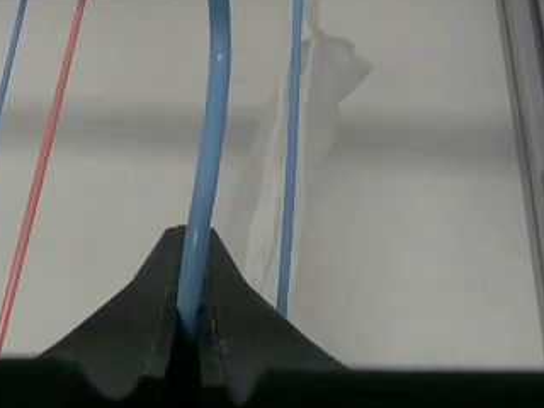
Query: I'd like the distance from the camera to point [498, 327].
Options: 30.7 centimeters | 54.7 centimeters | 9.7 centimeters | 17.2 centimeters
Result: 54.7 centimeters
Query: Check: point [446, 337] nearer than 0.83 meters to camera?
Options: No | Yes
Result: Yes
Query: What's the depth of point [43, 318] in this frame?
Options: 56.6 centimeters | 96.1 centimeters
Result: 56.6 centimeters
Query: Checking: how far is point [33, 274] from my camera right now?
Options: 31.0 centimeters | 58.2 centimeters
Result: 58.2 centimeters
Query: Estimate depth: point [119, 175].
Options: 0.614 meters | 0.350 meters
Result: 0.614 meters
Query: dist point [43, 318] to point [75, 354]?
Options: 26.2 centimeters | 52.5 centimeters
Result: 52.5 centimeters
